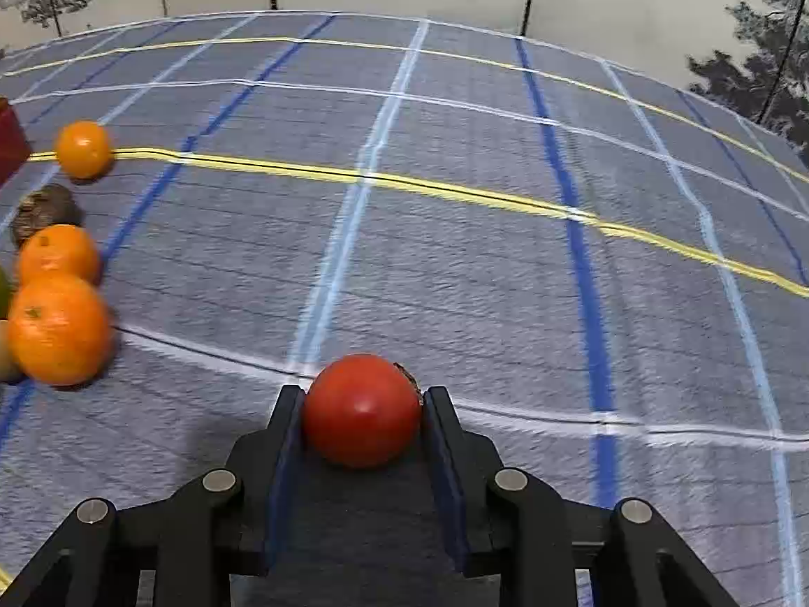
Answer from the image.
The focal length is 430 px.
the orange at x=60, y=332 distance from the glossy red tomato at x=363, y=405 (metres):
0.099
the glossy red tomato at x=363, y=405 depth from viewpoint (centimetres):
10.1
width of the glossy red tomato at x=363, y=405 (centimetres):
2.9
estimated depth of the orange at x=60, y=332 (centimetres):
11.3
